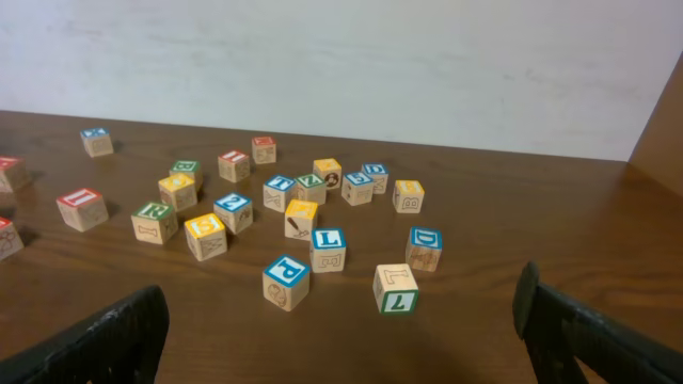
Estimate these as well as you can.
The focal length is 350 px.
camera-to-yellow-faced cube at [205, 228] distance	330 mm
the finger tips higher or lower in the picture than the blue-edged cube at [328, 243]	Lower
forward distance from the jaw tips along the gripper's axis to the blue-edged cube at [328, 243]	201 mm
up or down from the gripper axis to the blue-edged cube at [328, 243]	Down
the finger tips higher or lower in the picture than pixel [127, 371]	Higher
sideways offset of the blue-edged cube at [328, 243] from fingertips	11 mm to the left
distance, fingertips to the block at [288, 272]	198 mm
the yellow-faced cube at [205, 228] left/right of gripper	Left
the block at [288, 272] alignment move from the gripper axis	42 mm to the left; 109 mm down
